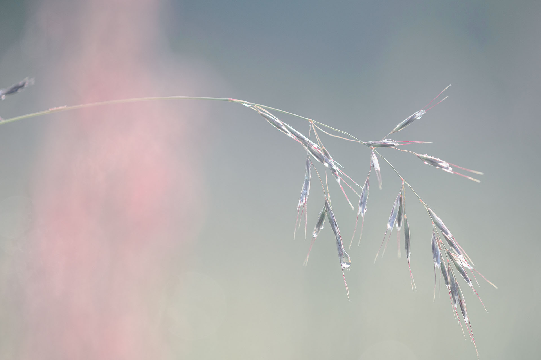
For this image, determine the depth of the grass seed head @ (x=316, y=231). No need to be exact.
=> 2 inches
What distance is the glistening seed husk @ (x=338, y=237) from the camera at? No need to be exact.
=> 2 inches
how far away is pixel (x=395, y=221) from the camera in this shot
No need to be exact.
=> 2 inches
Let me know the depth of pixel (x=455, y=253). No need to be exact.
=> 2 inches
